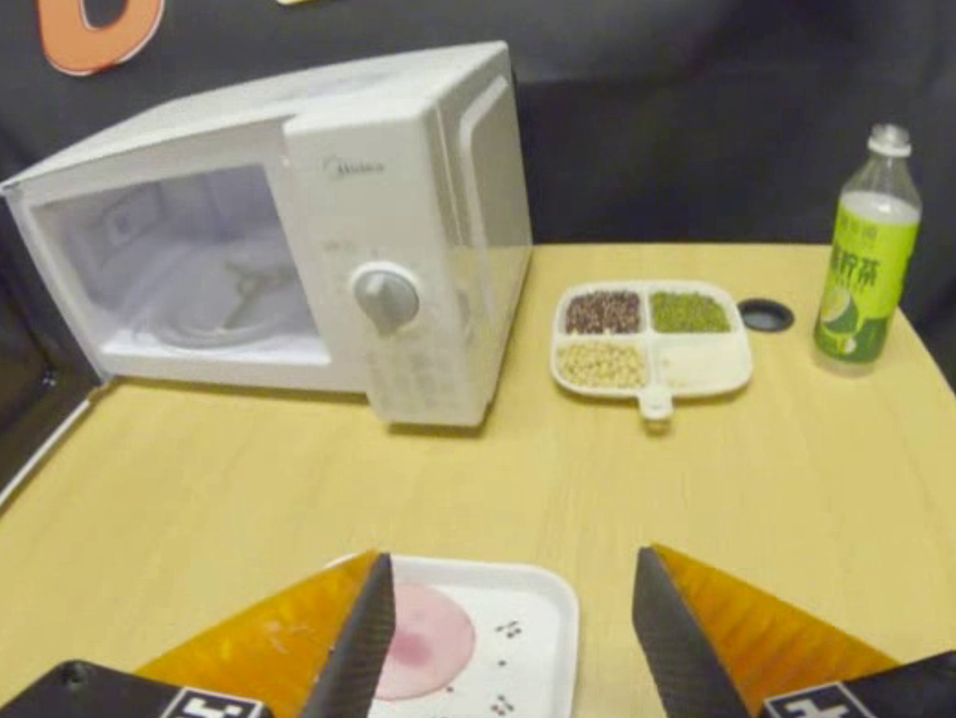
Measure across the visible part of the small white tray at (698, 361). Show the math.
Actual size ≈ 16.2 cm
Edge pixels: (550, 350), (749, 350)
Size in the image = 749 - 550 = 199 px
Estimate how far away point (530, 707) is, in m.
0.229
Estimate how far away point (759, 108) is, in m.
0.605
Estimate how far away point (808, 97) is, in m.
0.581
